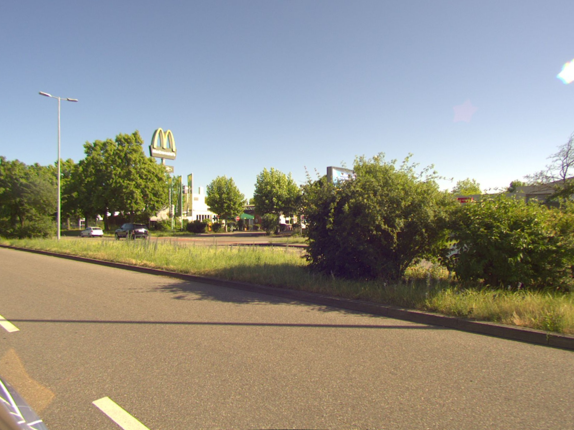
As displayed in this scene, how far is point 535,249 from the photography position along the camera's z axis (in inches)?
220

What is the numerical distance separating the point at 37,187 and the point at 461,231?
30.4m

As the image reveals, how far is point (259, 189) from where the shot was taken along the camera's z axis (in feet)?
143

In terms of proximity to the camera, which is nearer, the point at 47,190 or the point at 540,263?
the point at 540,263

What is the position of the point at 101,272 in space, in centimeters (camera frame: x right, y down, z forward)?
(-553, 167, 1072)

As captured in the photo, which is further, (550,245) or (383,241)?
(383,241)

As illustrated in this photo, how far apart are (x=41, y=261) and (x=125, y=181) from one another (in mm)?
44989

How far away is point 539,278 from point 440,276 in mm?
2177

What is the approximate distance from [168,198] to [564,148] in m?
54.5

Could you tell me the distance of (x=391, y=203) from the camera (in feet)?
21.7

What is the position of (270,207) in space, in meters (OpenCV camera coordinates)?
(-1.97, -0.92, 43.31)

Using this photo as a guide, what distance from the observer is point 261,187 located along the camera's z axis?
44.4 m

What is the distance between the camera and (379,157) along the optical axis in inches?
276

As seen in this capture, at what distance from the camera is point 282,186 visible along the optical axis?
142 feet

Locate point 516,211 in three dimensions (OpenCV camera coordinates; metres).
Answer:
(3.63, -0.06, 5.62)

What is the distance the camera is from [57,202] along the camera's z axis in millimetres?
25198

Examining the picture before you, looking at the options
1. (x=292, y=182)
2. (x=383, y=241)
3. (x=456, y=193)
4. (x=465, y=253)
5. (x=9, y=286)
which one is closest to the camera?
(x=465, y=253)

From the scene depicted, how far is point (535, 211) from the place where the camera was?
18.3ft

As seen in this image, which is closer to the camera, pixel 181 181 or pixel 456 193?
pixel 456 193

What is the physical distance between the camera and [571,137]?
802 inches

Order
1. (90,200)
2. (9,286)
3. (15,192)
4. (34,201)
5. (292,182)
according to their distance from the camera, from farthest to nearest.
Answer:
(90,200), (292,182), (34,201), (15,192), (9,286)

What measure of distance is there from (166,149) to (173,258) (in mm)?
66046

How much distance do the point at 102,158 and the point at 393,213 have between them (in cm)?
6527
